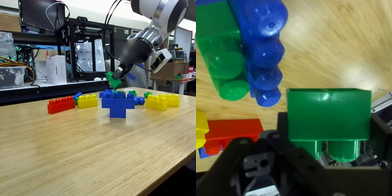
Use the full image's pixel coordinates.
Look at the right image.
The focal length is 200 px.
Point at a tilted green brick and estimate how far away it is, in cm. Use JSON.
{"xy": [329, 115], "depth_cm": 14.3}
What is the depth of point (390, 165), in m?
0.103
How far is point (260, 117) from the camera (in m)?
0.459
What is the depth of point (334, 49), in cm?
35.0
